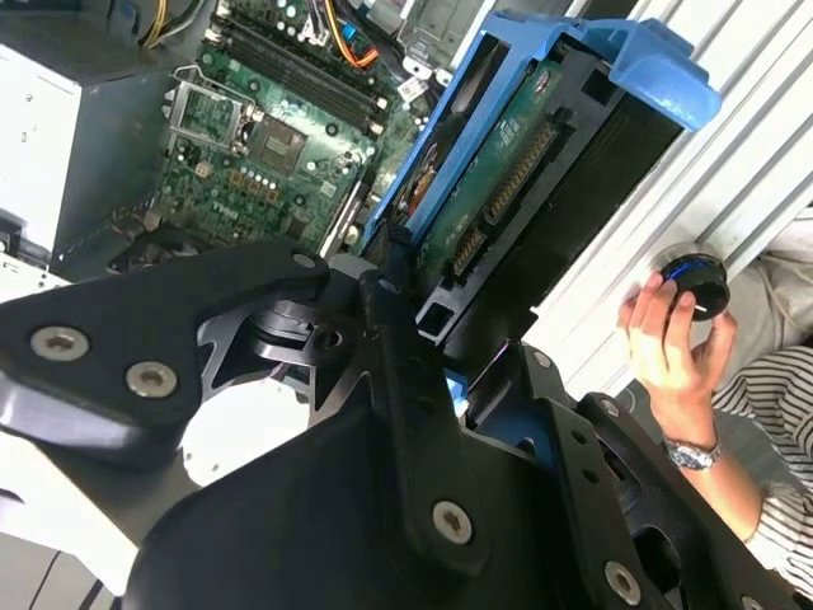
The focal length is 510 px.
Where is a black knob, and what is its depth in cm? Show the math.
Location: (692, 266)
Edges: (676, 247), (720, 312)
Apparent size = sqrt((720 - 676)^2 + (312 - 247)^2) = 78 px
Real size ≈ 7.3 cm
Distance = focal length * real size / apparent size = 510 * 7.3 / 78 = 47.7 cm
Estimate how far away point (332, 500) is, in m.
0.07
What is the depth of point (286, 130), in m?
0.45
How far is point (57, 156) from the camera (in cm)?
33.0
